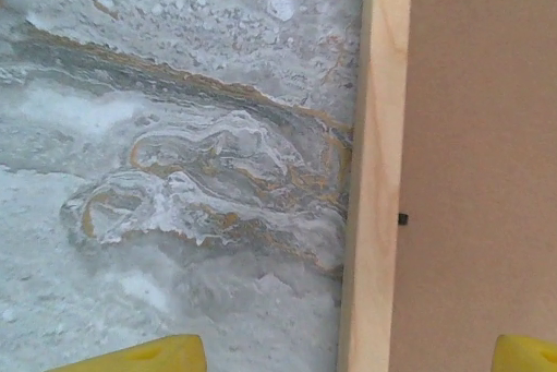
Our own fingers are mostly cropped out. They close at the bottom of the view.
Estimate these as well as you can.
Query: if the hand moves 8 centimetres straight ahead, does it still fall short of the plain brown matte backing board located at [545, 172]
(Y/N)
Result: Y.
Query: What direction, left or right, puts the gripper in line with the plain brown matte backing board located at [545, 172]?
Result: For the plain brown matte backing board located at [545, 172], it's right.
